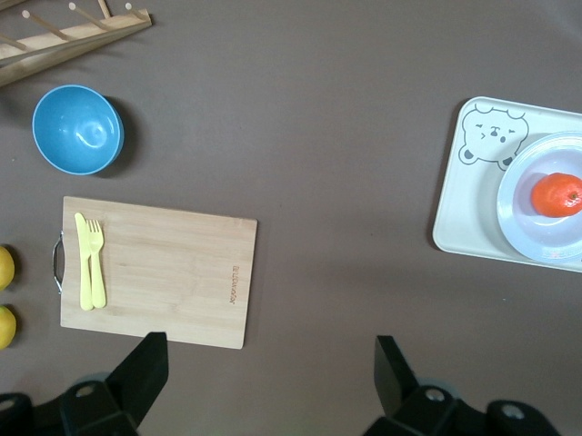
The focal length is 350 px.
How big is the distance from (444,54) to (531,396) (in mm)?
648

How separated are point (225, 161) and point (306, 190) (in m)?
0.15

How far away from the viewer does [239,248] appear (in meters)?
0.61

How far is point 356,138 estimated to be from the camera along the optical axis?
59.3cm

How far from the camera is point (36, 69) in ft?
1.85

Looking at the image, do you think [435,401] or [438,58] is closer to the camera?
[435,401]

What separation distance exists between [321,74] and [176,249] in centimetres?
38.0

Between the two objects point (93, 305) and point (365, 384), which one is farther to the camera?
point (365, 384)

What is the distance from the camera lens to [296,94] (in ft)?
1.90

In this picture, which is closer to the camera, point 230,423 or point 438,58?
point 438,58

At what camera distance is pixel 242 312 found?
0.63 meters

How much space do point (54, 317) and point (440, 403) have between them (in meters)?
0.73

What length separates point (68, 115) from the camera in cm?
55.7

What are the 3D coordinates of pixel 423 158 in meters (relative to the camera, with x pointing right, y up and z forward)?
(0.221, 0.108, 0.599)

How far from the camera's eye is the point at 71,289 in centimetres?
61.6

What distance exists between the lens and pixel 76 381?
25.77 inches

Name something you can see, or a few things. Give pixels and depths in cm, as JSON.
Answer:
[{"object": "plate", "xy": [510, 203], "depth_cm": 60.9}]

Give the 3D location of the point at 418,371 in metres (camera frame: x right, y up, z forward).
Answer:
(0.234, -0.282, 0.658)
